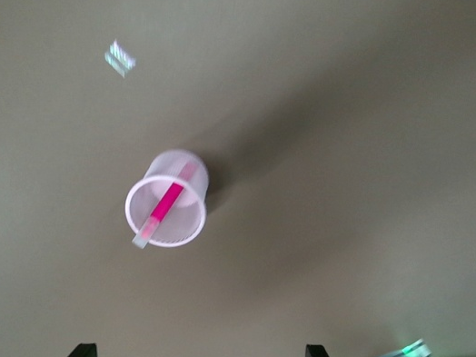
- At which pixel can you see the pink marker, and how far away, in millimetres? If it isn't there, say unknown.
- column 164, row 205, 401 mm
